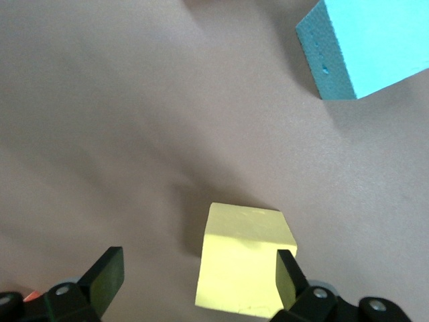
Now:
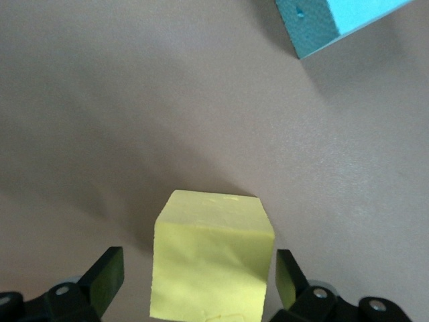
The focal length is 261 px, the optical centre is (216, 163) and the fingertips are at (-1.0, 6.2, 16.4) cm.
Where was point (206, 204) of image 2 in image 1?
[239, 217]
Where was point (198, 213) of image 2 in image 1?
[235, 226]
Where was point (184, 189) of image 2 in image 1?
[219, 202]
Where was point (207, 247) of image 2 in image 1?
[243, 254]
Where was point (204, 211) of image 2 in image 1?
[239, 224]
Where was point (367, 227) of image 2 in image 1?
[373, 240]
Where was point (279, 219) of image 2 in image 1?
[298, 230]
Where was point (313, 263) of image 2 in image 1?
[324, 268]
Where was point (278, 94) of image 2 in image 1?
[302, 127]
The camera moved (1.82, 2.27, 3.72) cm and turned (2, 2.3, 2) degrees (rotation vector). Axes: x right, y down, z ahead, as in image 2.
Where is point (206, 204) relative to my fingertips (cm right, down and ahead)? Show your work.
Same point in image 1: (239, 217)
Lens distortion: small
With the camera's turn undone = (239, 217) rotated by (-2, -2.3, -2) degrees = (231, 226)
Parallax in x = 231 - 206 = 25 px
Pixels from centre = 231 - 216 = 15 px
Depth = (focal length · move right - pixels from centre · move ahead) / parallax = (261 · 1.82 - 15 · 3.72) / 25 = (475.02 - 55.8) / 25 = 419.22 / 25 = 16.8 cm
Right of the camera = (x - centre x) · depth / focal length = (206 - 216) · 16.8 / 261 = -0.6 cm
Down from the camera = (y - centre y) · depth / focal length = (204 - 163) · 16.8 / 261 = 2.6 cm
Offset = (right, down, depth) - fingertips = (-0.6, 2.6, 16.8) - (-1.0, 6.2, 16.4) = (0.4, -3.6, 0.4) cm
Is that point where the fingertips would close? no
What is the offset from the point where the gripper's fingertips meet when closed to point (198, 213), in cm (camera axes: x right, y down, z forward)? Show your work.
Same point in image 1: (235, 226)
Lens distortion: small
With the camera's turn undone = (235, 226) rotated by (-2, -2.3, -2) degrees = (227, 235)
Parallax in x = 227 - 198 = 29 px
Pixels from centre = 227 - 216 = 11 px
Depth = (focal length · move right - pixels from centre · move ahead) / parallax = (261 · 1.82 - 11 · 3.72) / 29 = (475.02 - 40.92) / 29 = 434.1 / 29 = 15.0 cm
Right of the camera = (x - centre x) · depth / focal length = (198 - 216) · 15.0 / 261 = -1.0 cm
Down from the camera = (y - centre y) · depth / focal length = (213 - 163) · 15.0 / 261 = 2.9 cm
Offset = (right, down, depth) - fingertips = (-1.0, 2.9, 15.0) - (-1.0, 6.2, 16.4) = (0.0, -3.3, -1.4) cm
Is that point where the fingertips would close? no
